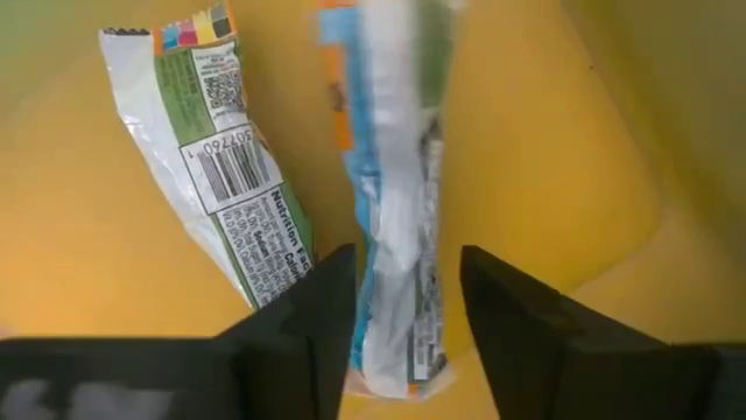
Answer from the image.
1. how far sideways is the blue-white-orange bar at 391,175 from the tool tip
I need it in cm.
Left by 0.6 centimetres
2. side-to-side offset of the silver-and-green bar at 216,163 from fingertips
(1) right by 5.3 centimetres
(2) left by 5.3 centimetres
2
